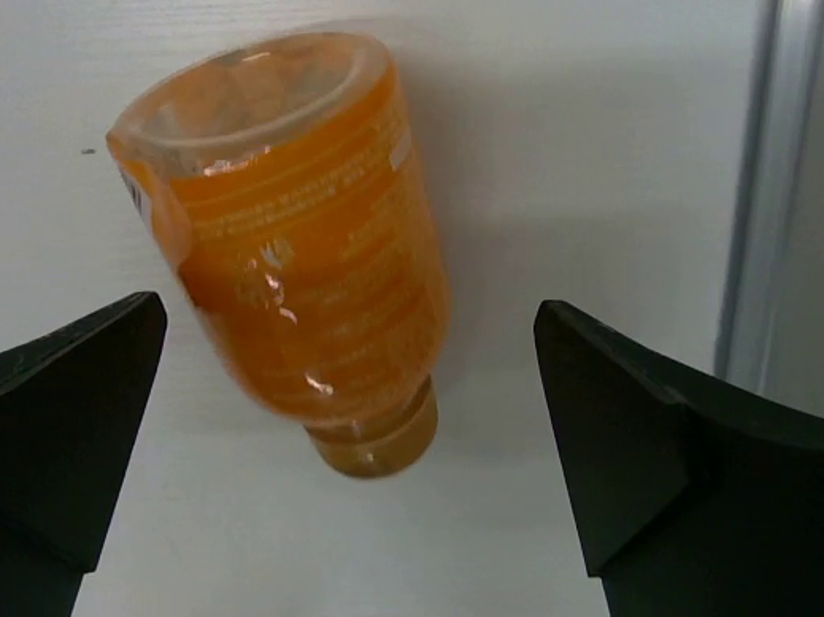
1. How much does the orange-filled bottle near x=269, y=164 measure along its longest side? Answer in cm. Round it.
About 12 cm
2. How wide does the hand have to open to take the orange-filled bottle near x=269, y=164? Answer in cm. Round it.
About 6 cm
